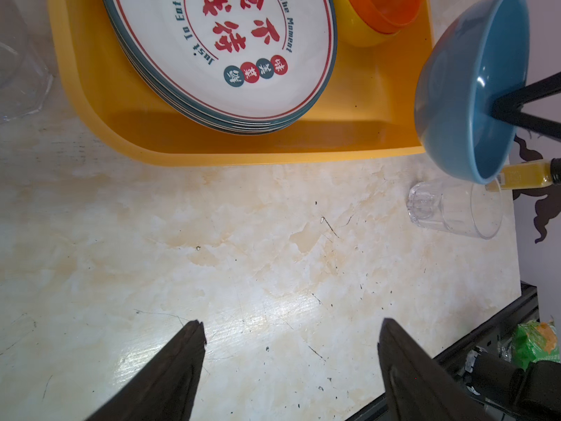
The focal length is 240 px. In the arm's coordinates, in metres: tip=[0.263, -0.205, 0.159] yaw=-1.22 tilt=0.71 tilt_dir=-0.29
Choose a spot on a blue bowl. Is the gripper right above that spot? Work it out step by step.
Blue bowl: at (475, 66)
Spot straight below the gripper: (215, 269)
Gap right in the picture ~ 0.113 m
Gap up in the picture ~ 0.126 m
Picture right, in the arm's axes = (cos(yaw), sin(yaw)) = (cos(-1.22), sin(-1.22)) = (0.344, -0.939)
Picture up, in the arm's axes = (-sin(yaw), cos(yaw)) = (0.939, 0.344)
Move = gap right * picture right + gap up * picture up = 0.113 * (0.344, -0.939) + 0.126 * (0.939, 0.344) = (0.157, -0.063) m
Goal = tip + move = (0.263, -0.205) + (0.157, -0.063) = (0.420, -0.268) m
Length of the move = sqrt(0.157**2 + (-0.063)**2) = 0.169 m
Lined up (within 0.02 m)? 0.169 >= 0.02, so no
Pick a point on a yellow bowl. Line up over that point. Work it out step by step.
Yellow bowl: at (356, 34)
Spot straight below the gripper: (215, 269)
Gap right in the picture ~ 0.136 m
Gap up in the picture ~ 0.233 m
Picture right, in the arm's axes = (cos(yaw), sin(yaw)) = (cos(-1.22), sin(-1.22)) = (0.344, -0.939)
Picture up, in the arm's axes = (-sin(yaw), cos(yaw)) = (0.939, 0.344)
Move = gap right * picture right + gap up * picture up = 0.136 * (0.344, -0.939) + 0.233 * (0.939, 0.344) = (0.266, -0.048) m
Goal = tip + move = (0.263, -0.205) + (0.266, -0.048) = (0.529, -0.253) m
Length of the move = sqrt(0.266**2 + (-0.048)**2) = 0.270 m
Lined up before the move (within 0.02 m)? 0.270 >= 0.02, so no
